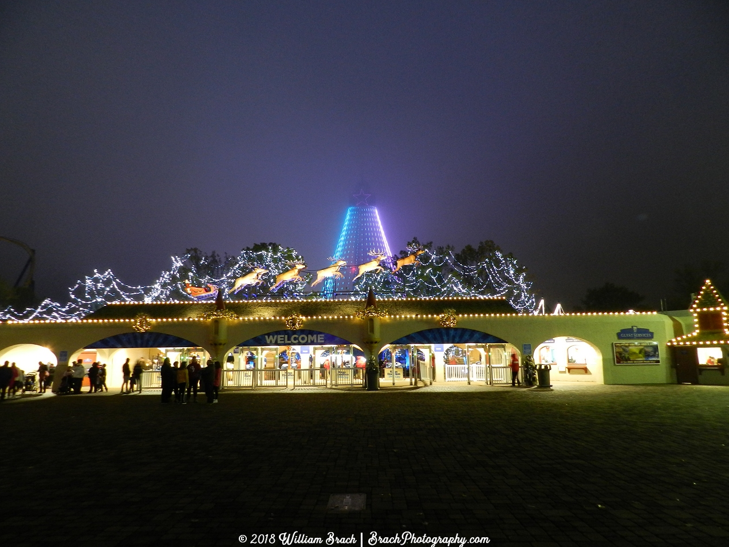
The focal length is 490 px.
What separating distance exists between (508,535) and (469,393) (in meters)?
14.1

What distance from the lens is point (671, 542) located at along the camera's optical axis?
4229mm

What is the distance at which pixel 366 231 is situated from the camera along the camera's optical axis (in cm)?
4265

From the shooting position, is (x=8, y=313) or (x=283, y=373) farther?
(x=8, y=313)

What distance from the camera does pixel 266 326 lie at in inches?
890

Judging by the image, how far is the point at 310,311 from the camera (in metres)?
23.9

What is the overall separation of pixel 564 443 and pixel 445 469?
2778 millimetres

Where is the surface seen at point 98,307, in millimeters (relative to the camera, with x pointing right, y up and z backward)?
(-14736, -1877, -27323)

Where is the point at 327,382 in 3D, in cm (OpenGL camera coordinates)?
(-164, -491, -2214)

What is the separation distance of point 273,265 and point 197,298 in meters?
15.0

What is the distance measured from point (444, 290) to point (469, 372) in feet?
63.1

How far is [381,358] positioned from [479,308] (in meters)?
6.05

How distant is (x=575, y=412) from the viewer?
1220cm

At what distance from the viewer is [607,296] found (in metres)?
64.4

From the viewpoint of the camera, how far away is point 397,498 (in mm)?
5505

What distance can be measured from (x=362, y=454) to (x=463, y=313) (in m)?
16.1

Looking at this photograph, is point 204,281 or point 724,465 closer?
point 724,465

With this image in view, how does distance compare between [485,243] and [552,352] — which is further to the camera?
[485,243]

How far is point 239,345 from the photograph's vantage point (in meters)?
22.8

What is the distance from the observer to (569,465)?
22.3 feet

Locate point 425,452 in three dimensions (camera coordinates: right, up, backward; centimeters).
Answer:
(95, -281, -774)

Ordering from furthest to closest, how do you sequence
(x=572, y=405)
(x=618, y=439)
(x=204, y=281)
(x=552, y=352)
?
(x=204, y=281) > (x=552, y=352) > (x=572, y=405) > (x=618, y=439)

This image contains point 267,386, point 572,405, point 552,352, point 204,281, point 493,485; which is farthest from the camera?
point 204,281
